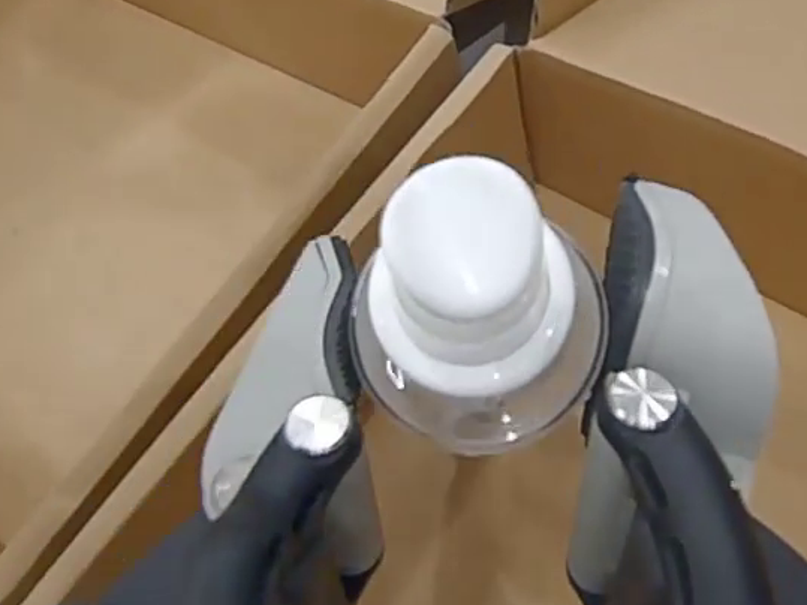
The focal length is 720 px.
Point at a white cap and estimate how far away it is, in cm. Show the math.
Pixel: (473, 289)
Edges: (404, 183), (526, 384)
Apparent span = sqrt((526 - 404)^2 + (384 - 183)^2) = 235 px
Physical span ≈ 3.0 cm
Depth = focal length * physical span / apparent span = 720 * 3.0 / 235 = 9.2 cm
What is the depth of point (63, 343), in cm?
26.6
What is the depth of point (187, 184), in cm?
29.4
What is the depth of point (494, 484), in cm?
22.0
